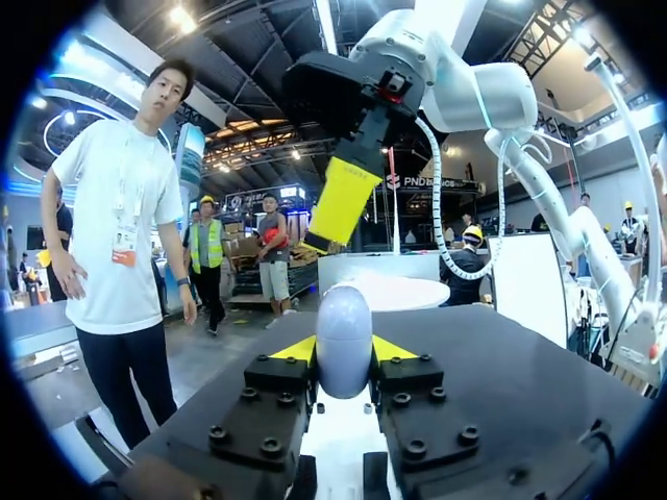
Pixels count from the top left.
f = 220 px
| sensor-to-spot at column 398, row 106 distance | 126 mm |
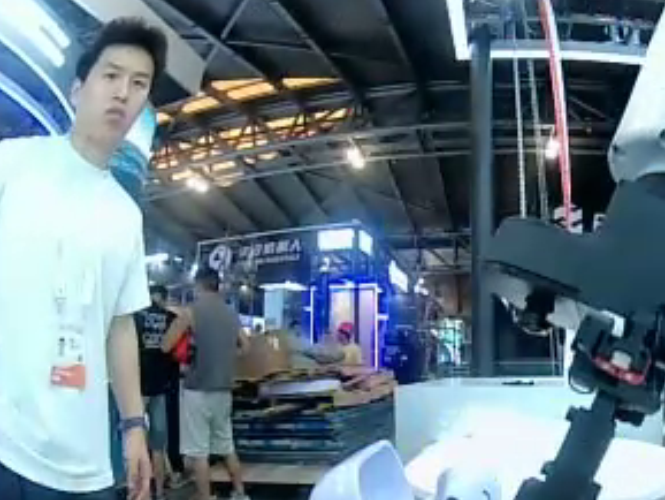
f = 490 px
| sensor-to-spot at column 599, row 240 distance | 175 mm |
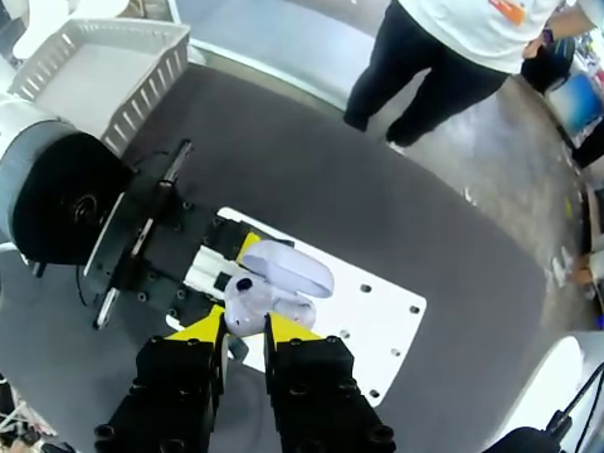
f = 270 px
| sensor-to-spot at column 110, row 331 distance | 251 mm |
